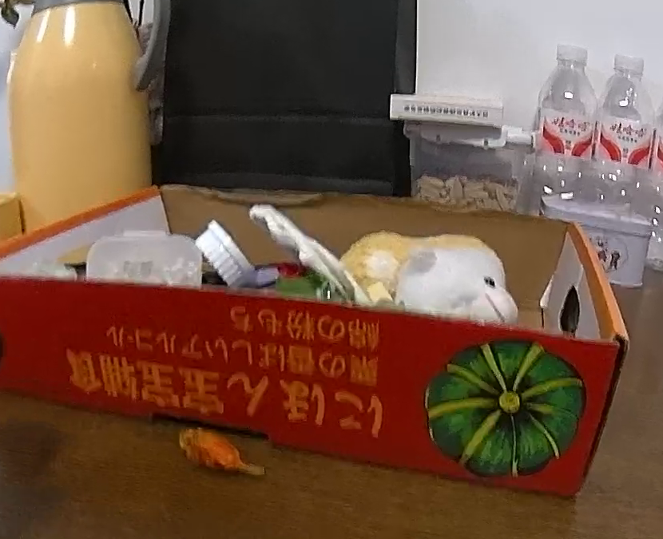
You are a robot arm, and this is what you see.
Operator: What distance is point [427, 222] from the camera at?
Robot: About 0.428 m
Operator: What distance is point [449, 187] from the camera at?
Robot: About 0.547 m
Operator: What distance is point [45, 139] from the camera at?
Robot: About 0.496 m
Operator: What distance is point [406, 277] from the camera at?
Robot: About 0.301 m
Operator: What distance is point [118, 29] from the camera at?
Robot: About 0.510 m
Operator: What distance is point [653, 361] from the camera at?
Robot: About 0.352 m
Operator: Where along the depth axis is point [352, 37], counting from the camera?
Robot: About 0.548 m
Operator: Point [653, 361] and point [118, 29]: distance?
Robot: About 0.527 m
